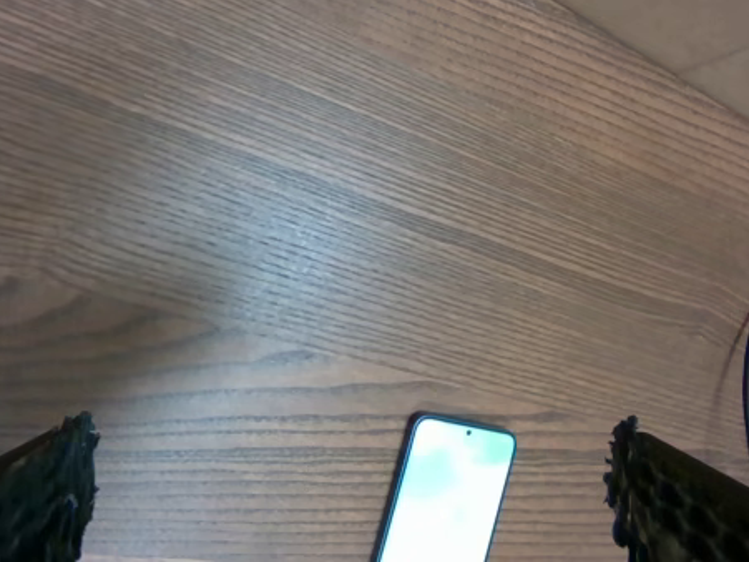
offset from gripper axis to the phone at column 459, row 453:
Right by 61 mm, down by 173 mm.
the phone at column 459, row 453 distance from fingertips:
251 mm.
